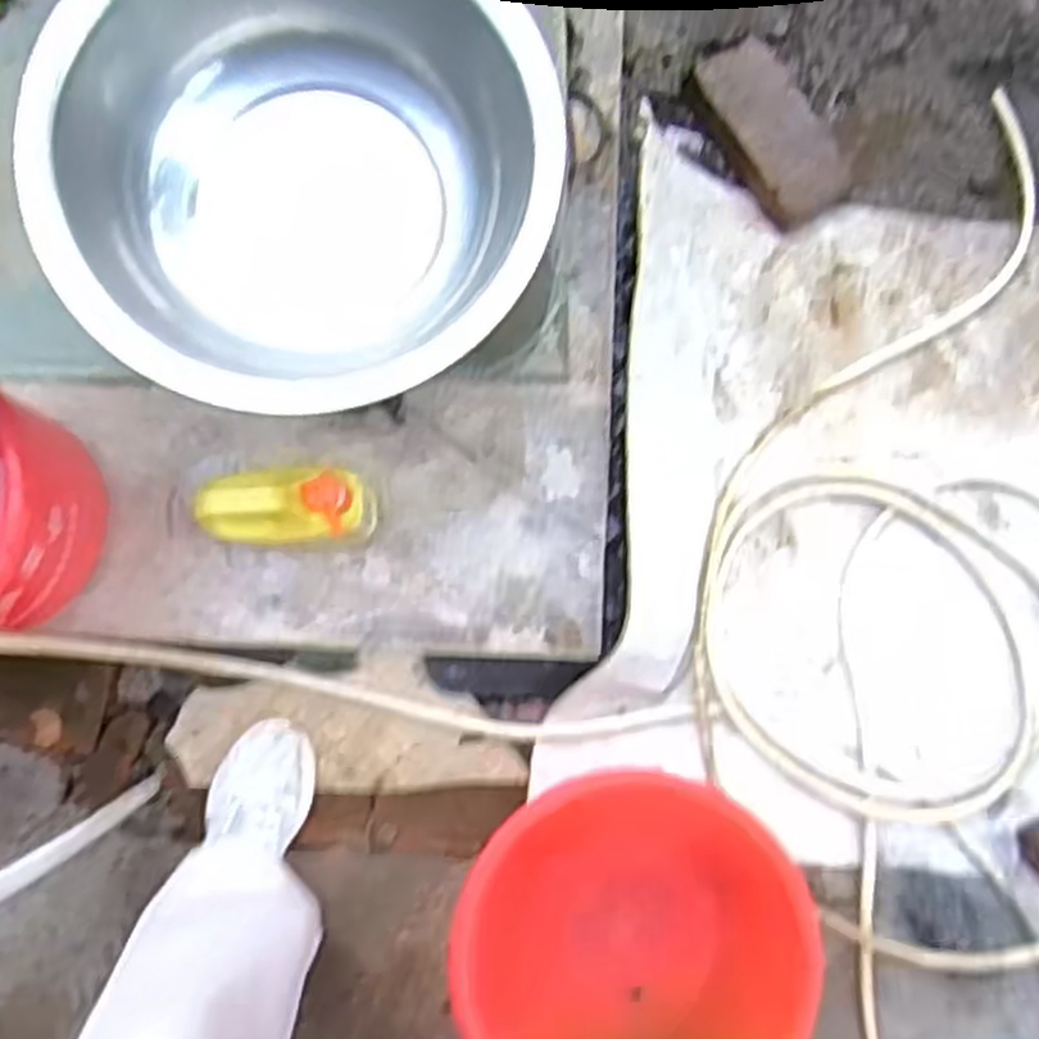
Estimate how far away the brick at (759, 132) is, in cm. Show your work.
Edge pixels: (720, 50), (823, 211)
True size: about 24.3 cm
Size in pixels = sqrt((823 - 720)^2 + (211 - 50)^2) = 191 px
Focal length: about 990 px
Distance from the camera = focal length * true size / size in pixels = 990 * 24.3 / 191 = 126.0 cm
